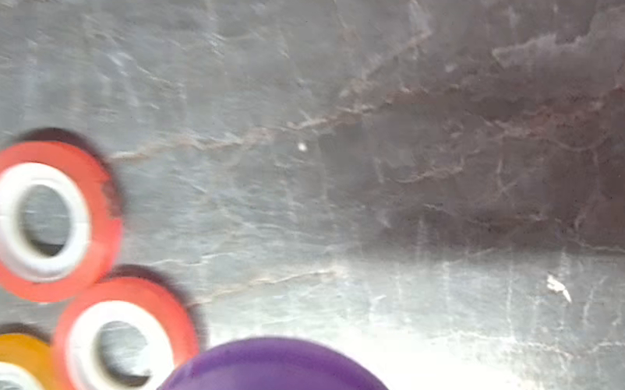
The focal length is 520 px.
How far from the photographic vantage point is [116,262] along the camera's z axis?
0.669 ft

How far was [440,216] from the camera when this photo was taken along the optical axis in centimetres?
17.4

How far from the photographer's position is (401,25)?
17.0 centimetres

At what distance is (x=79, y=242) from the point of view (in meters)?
0.199

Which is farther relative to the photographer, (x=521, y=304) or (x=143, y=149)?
(x=143, y=149)

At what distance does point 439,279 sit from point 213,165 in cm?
8.7

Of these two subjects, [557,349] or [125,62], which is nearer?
[557,349]

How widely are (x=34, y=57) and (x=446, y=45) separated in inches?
5.81

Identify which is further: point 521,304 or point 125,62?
point 125,62

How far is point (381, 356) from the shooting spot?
18.4 centimetres

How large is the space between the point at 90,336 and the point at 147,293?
2.7 cm

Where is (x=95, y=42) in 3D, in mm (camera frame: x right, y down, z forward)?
(-75, -51, 197)

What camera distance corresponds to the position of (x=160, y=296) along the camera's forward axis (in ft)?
0.646

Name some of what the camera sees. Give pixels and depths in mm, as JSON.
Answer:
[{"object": "purple roll", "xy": [252, 377], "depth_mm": 91}]

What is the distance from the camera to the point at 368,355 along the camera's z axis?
18.5 cm

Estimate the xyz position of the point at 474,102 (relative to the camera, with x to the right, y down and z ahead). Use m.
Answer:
(0.054, -0.029, 0.167)

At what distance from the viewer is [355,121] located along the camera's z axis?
0.177 metres
